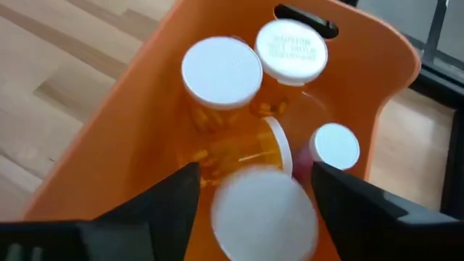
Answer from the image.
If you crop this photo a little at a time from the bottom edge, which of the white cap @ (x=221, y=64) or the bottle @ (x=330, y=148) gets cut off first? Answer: the bottle
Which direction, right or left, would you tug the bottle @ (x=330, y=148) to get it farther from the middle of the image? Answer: right
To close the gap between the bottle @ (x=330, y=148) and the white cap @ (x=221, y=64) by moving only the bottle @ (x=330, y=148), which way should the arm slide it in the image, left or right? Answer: left
